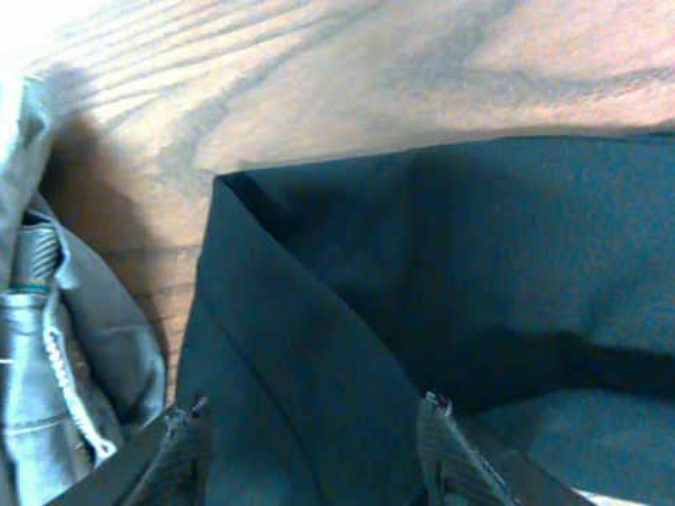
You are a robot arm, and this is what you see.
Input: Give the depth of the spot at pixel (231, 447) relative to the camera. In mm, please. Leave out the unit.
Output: 152
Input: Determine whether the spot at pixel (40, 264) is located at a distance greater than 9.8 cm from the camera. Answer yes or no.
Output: yes
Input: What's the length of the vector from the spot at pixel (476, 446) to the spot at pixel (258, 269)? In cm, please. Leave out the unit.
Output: 10.4
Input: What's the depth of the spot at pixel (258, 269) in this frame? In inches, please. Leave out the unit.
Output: 6.2
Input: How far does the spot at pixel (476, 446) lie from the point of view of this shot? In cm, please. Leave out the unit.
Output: 6.9
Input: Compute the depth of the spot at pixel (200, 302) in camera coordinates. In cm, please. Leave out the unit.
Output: 16.8
